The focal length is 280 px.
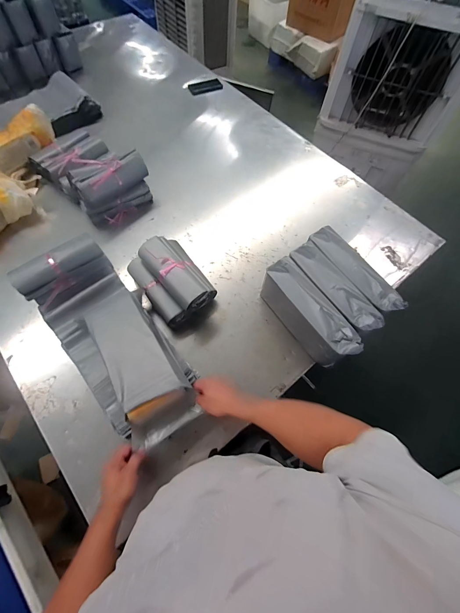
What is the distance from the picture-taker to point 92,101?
1.20 meters

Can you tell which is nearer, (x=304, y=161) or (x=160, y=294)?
(x=160, y=294)

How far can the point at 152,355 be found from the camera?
665 millimetres

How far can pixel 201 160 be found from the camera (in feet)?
3.80

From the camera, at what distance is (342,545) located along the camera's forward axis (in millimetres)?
206

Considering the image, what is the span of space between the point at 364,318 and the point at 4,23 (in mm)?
1802

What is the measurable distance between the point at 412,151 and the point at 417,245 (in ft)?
3.79

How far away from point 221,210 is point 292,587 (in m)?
1.06

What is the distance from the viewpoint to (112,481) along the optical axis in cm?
54.9

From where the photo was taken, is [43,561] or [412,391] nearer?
[43,561]

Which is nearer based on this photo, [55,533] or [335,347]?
[335,347]

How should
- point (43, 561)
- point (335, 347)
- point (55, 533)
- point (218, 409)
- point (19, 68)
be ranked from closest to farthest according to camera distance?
point (218, 409), point (335, 347), point (43, 561), point (55, 533), point (19, 68)

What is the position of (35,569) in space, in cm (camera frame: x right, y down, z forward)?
(-52.9, 71.6, 75.5)

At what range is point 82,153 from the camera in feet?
3.32

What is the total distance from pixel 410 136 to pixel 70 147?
1864 millimetres

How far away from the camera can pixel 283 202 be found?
43.49 inches

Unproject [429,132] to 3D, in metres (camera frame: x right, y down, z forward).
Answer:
(1.181, -1.031, 1.644)

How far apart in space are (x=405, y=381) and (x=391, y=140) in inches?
60.98

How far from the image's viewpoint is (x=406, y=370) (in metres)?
1.86

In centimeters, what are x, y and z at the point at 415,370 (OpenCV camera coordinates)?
(120.7, 41.9, 181.5)

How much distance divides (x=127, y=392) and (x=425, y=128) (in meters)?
2.12

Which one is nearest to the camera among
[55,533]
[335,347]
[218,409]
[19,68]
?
[218,409]

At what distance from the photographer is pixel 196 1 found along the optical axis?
181.9 cm
